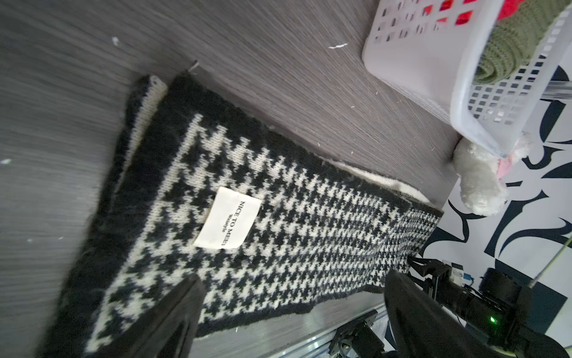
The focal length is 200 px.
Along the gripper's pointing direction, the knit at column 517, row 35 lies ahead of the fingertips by 22.8 cm.
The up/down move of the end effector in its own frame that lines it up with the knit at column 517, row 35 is 11.9 cm up.
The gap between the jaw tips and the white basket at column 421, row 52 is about 16.4 cm.
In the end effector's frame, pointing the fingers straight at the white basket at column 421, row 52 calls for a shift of 9.2 cm to the right and 9.5 cm up.
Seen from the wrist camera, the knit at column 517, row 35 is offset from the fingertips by 28.1 cm to the right.
